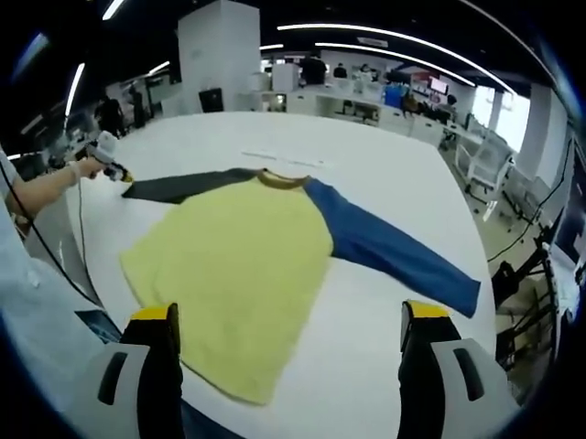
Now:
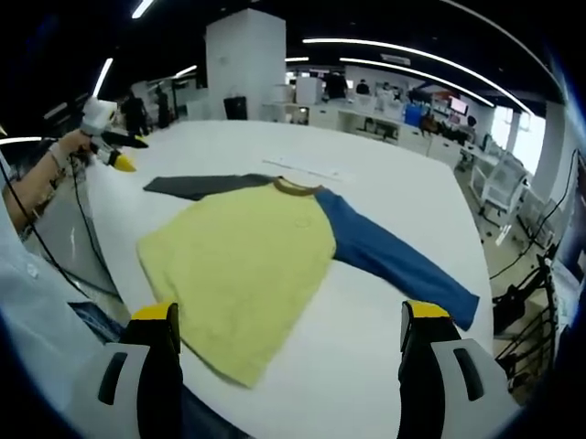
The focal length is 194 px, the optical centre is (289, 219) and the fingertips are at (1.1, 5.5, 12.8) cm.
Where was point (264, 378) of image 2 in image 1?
[272, 392]
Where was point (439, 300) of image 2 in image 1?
[440, 290]
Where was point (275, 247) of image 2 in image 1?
[267, 249]
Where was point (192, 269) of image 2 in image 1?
[181, 280]
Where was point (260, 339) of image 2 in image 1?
[263, 353]
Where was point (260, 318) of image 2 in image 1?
[260, 330]
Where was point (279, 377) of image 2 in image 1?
[288, 389]
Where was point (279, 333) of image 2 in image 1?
[282, 342]
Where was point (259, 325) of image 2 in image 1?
[260, 337]
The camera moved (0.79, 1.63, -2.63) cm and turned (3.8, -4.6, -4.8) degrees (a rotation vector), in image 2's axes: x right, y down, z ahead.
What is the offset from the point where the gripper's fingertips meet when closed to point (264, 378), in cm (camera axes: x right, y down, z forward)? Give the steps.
In image 1: (272, 392)
Lens distortion: too large to triangulate
Estimated depth: about 16.8 cm
Right of the camera: about -2.9 cm
Down from the camera: about 18.5 cm
From the fingertips = (right, down, depth) - fingertips = (-2.9, 18.5, 16.8) - (1.1, 5.5, 12.8) = (-4.0, 13.0, 4.0) cm
Between the fingers? no
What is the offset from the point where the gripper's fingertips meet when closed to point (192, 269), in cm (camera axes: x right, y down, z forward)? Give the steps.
In image 1: (181, 280)
Lens distortion: too large to triangulate
Estimated depth: about 28.8 cm
Right of the camera: about -16.1 cm
Down from the camera: about 8.3 cm
From the fingertips = (right, down, depth) - fingertips = (-16.1, 8.3, 28.8) - (1.1, 5.5, 12.8) = (-17.2, 2.8, 16.0) cm
Between the fingers? no
